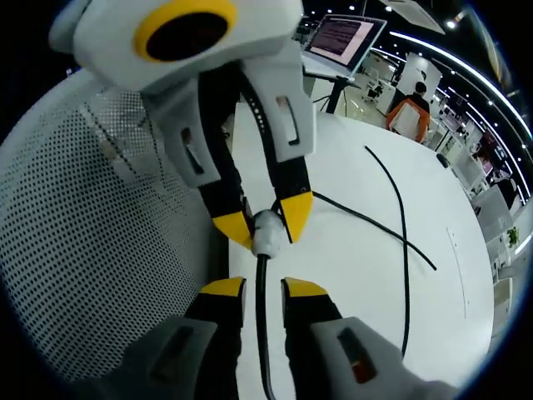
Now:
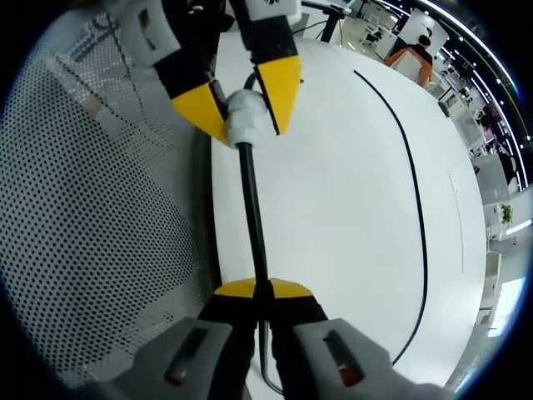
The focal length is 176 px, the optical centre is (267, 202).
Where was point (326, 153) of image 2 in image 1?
[331, 234]
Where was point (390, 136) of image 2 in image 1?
[389, 206]
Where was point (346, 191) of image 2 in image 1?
[346, 267]
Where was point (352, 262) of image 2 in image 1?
hidden
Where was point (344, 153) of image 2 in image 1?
[346, 232]
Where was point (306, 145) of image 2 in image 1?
[313, 228]
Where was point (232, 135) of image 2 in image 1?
[256, 247]
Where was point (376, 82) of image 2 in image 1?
[378, 149]
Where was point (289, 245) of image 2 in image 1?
hidden
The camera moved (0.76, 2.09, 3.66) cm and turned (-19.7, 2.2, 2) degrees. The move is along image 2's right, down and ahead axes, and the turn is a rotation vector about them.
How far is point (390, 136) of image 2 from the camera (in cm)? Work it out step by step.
Match in image 1: (389, 206)
Lens distortion: too large to triangulate
Estimated depth ≈ 24.6 cm
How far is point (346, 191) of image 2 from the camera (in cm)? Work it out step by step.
Match in image 1: (346, 267)
Lens distortion: too large to triangulate
Estimated depth ≈ 19.6 cm
